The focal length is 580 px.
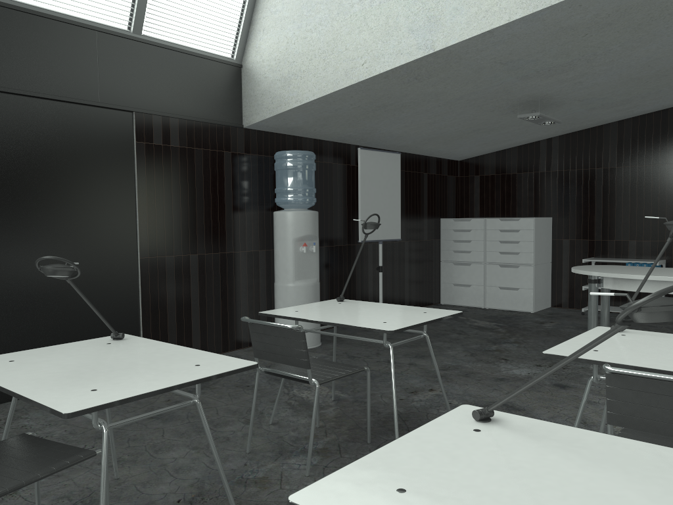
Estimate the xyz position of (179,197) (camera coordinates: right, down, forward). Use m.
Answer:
(-1.27, -0.44, 4.69)

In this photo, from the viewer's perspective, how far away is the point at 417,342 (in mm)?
5469

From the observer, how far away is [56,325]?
3.98 metres

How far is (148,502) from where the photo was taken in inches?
96.1

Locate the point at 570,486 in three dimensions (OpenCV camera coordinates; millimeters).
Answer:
(447, 446, 1113)

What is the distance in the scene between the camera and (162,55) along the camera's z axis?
4.57m

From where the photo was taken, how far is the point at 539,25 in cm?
376

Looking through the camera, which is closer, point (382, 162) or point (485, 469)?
point (485, 469)

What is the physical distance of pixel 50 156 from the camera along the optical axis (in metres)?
3.92

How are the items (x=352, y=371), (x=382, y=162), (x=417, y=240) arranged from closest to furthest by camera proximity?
1. (x=352, y=371)
2. (x=382, y=162)
3. (x=417, y=240)

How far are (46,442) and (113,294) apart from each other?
94.5 inches

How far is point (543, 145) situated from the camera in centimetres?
752

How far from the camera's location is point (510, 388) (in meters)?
3.99

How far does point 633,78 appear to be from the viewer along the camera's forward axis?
523 centimetres

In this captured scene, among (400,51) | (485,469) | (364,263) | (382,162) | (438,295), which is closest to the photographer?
(485,469)

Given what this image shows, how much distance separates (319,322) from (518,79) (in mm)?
3051

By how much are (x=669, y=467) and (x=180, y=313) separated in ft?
13.3

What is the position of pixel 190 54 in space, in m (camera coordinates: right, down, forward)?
(-1.20, -1.62, 4.76)

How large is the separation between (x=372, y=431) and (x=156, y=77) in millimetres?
3121

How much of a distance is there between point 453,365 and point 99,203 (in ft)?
9.65

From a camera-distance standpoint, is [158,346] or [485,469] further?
[158,346]

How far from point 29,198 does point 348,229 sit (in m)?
3.34

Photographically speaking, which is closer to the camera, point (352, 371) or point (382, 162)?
point (352, 371)
